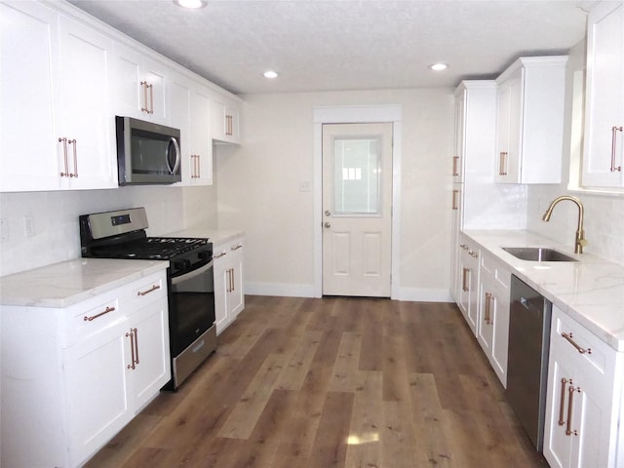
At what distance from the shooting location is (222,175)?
550 centimetres

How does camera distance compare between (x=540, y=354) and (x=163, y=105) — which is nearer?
(x=540, y=354)

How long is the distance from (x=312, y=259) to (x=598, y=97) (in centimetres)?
354

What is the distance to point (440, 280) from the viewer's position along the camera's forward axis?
17.1ft

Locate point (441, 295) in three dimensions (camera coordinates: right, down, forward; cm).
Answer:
(143, 69, 523)

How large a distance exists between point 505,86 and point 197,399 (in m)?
3.48

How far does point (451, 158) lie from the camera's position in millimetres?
5035

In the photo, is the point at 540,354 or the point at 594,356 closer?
the point at 594,356

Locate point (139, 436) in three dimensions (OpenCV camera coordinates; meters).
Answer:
(-0.94, 1.11, 2.58)

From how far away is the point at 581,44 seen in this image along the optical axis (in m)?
3.33

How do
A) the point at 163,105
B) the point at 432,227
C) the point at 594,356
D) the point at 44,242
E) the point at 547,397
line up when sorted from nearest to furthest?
the point at 594,356
the point at 547,397
the point at 44,242
the point at 163,105
the point at 432,227

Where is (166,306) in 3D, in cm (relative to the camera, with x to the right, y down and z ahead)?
(-90, 45, 293)

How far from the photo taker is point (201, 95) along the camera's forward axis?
4.09 metres

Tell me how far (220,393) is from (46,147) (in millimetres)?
1797

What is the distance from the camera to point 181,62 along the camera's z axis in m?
3.89

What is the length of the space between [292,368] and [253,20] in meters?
2.37

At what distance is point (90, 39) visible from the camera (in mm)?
2570

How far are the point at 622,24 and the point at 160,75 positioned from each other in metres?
2.77

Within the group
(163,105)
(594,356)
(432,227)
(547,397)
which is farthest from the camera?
(432,227)

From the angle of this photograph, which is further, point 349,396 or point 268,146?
point 268,146

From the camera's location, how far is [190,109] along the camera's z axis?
387 cm

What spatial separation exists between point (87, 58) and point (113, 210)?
3.83ft

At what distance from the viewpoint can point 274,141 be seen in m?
5.35
